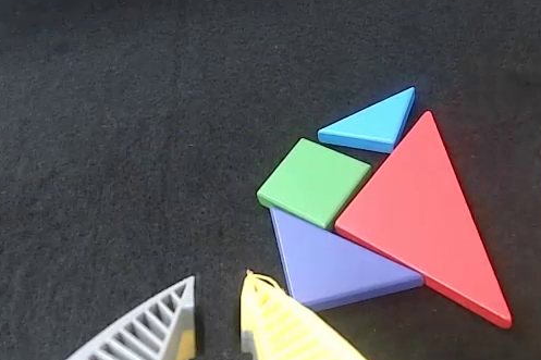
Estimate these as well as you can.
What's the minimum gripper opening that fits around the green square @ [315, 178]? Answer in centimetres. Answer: 3.4 centimetres
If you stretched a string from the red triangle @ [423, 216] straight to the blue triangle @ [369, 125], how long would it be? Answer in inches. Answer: 2.0 inches
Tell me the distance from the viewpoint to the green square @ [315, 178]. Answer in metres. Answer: 0.207 metres
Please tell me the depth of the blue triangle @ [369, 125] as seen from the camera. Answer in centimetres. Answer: 21.9 centimetres
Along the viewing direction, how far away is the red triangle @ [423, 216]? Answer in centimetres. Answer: 18.8 centimetres
